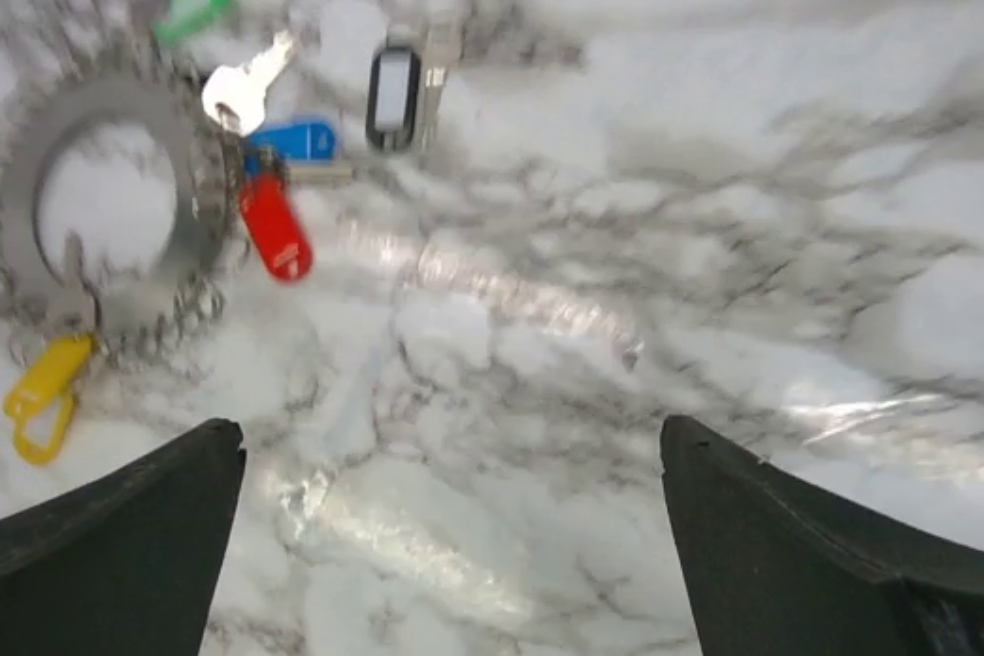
(1) For someone opposite the camera, to bring the green key near (193, 12) closer to the yellow-tagged key near (42, 404), should I say move it to your left or right?
Solution: Right.
(2) Which way does the green key near (193, 12) travel if it's shoved inward, toward the photo's middle, right or left?
Solution: Right.
(3) Should the camera pan right to bring the yellow-tagged key near (42, 404) to the centre of the shot?
Solution: No.
(4) If fog creeps into the image from the top edge, which of the yellow-tagged key near (42, 404) or the green key near (193, 12) is swallowed first?
Solution: The green key.
